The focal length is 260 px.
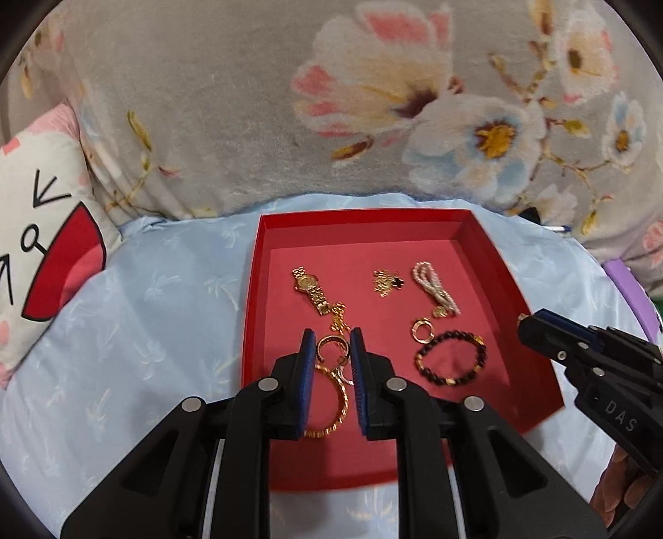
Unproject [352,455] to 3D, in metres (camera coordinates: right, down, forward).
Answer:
(0.015, 0.139, 0.152)

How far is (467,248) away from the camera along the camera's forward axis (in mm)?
280

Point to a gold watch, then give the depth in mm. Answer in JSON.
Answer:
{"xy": [311, 288], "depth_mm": 240}

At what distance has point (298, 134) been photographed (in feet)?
0.91

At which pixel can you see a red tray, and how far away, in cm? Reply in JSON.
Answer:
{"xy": [257, 290], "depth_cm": 21.1}

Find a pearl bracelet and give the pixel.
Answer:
(435, 288)

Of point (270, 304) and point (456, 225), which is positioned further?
point (456, 225)

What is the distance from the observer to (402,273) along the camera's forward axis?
0.872 feet

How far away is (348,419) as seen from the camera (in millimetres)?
172

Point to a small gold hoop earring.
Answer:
(332,346)

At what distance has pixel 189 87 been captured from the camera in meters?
0.20

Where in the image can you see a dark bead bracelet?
(452, 361)

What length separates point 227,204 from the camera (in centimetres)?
35.3

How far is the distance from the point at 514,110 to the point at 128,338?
1.735 feet

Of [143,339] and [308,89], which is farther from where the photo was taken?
[308,89]

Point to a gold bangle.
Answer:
(336, 398)

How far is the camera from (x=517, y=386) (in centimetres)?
17.6

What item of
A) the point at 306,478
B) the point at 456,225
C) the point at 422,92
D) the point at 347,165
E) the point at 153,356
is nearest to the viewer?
the point at 306,478

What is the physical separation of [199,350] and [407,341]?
0.624 ft

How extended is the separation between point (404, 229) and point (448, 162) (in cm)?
12.7

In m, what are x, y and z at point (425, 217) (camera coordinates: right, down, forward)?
(0.107, -0.059, 0.272)

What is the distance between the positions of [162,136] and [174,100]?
0.185 ft

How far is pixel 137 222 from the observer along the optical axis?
0.34 m
